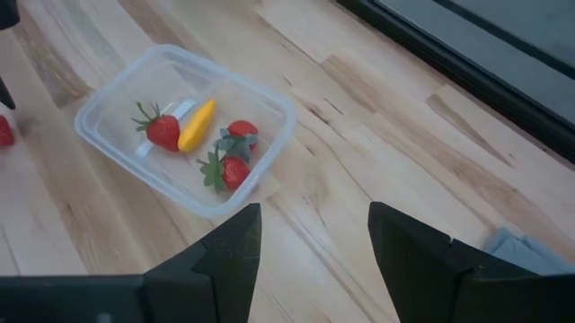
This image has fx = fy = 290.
To get my fingers lined up with the red strawberry at <6, 137>, which way and how far do I move sideways?
[A] right by 302 millimeters
[B] left by 302 millimeters
Answer:
B
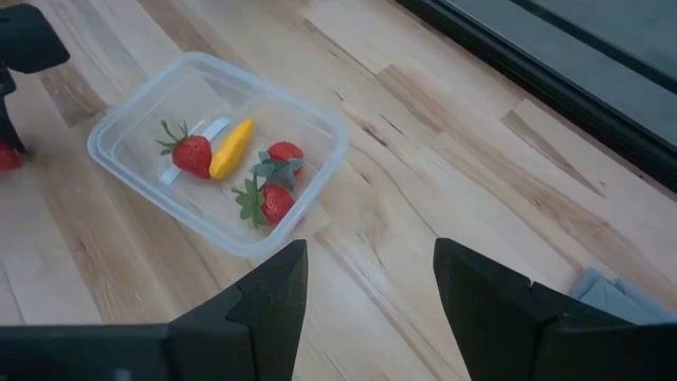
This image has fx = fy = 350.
To get my fingers lined up with the red strawberry at <11, 162>, which way and how far do I move sideways?
[A] left by 300 millimeters
[B] right by 300 millimeters
Answer:
A
